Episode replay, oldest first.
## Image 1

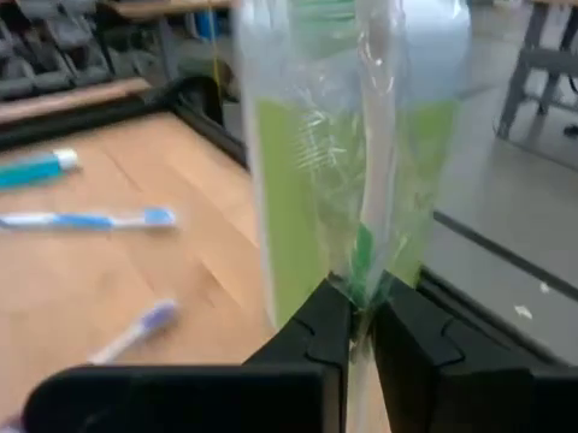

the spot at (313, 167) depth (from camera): 6.6 in
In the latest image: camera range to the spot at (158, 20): 89.1 in
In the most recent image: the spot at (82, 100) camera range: 25.3 in
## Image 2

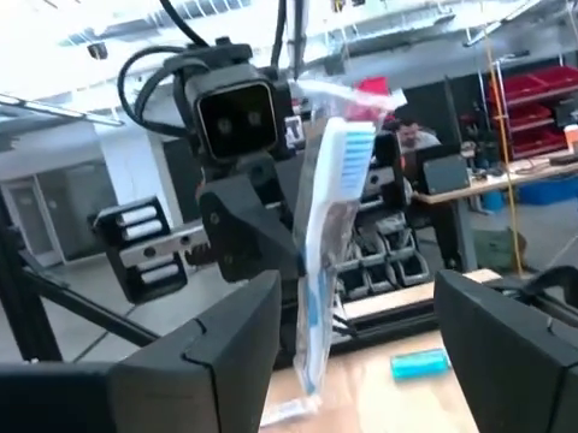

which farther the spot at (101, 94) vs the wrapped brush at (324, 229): the spot at (101, 94)
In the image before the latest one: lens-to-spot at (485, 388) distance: 1.7 in
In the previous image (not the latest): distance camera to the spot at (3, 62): 69.7 in
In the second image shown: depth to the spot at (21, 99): 172.2 in
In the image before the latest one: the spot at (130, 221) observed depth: 15.7 in
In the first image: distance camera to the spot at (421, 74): 5.6 in
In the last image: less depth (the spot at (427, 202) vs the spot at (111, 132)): the spot at (427, 202)
